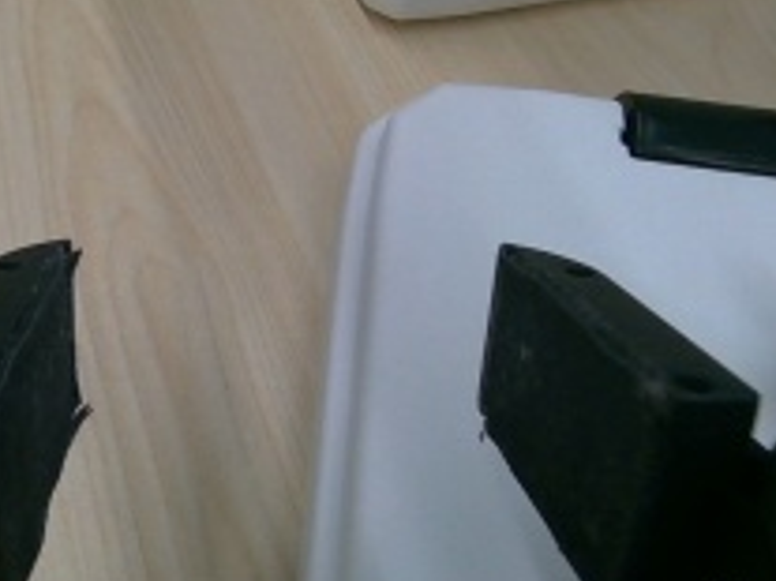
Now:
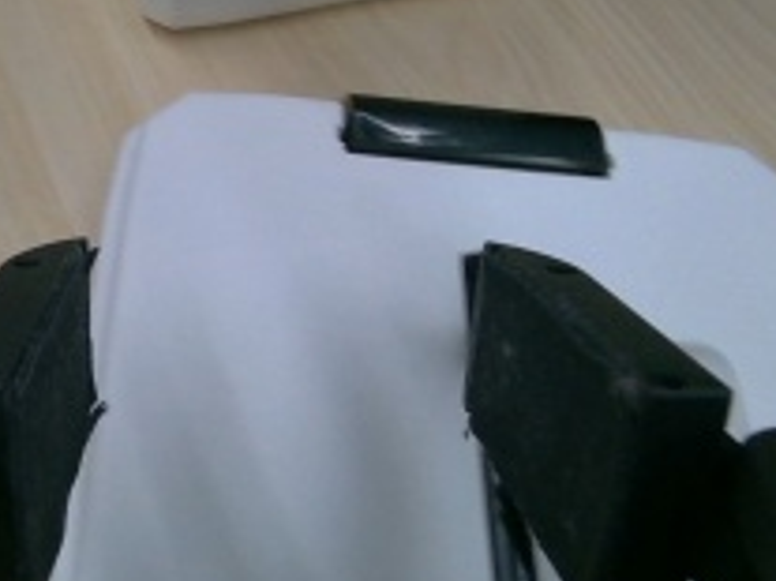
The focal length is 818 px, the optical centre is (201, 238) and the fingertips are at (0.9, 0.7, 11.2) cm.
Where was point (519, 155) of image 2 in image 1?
out of view
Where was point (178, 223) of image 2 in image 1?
[436, 228]
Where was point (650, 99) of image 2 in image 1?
out of view
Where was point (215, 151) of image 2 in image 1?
[474, 150]
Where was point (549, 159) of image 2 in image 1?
out of view
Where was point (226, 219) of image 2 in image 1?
[492, 227]
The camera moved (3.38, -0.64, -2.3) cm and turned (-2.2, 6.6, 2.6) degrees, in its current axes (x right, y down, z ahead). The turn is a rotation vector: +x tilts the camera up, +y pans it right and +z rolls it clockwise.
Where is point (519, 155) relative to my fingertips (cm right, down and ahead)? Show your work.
Same point in image 1: out of view, so can't triangulate
Depth ≈ 20.9 cm
Right of the camera = (x - centre x) · depth / focal length = (519 - 201) · 20.9 / 818 = 8.1 cm
Down from the camera = (y - centre y) · depth / focal length = (155 - 238) · 20.9 / 818 = -2.1 cm
Offset = (right, down, depth) - fingertips = (8.1, -2.1, 20.9) - (0.9, 0.7, 11.2) = (7.2, -2.8, 9.7) cm
Between the fingers? no
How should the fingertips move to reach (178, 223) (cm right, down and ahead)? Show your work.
Same point in image 1: (436, 228)
Lens distortion: small
Without the rotation = (436, 228) rotated by (2.2, -6.6, -2.6) degrees = (336, 189)
Disparity in x = 336 - 178 = 158 px
Pixels from centre = 336 - 201 = 135 px
Depth = (focal length · move right - pixels from centre · move ahead) / disparity = (818 · 3.38 - 135 · (-2.3)) / 158 = (2764.84 - (-310.5)) / 158 = 3075.34 / 158 = 19.5 cm
Right of the camera = (x - centre x) · depth / focal length = (178 - 201) · 19.5 / 818 = -0.5 cm
Down from the camera = (y - centre y) · depth / focal length = (223 - 238) · 19.5 / 818 = -0.4 cm
Offset = (right, down, depth) - fingertips = (-0.5, -0.4, 19.5) - (0.9, 0.7, 11.2) = (-1.4, -1.1, 8.3) cm
Between the fingers? no
